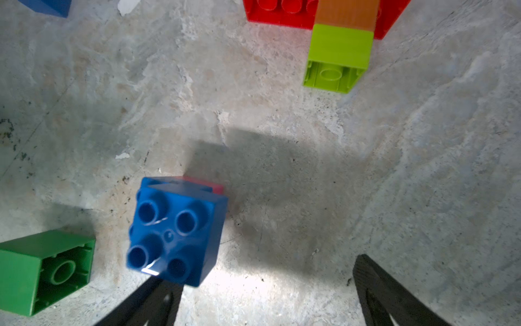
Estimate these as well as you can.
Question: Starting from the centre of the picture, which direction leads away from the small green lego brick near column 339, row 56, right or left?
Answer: Left

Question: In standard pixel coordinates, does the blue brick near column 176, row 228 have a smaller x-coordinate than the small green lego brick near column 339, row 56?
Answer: Yes

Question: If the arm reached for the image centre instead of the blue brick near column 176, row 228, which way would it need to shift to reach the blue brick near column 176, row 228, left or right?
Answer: Left

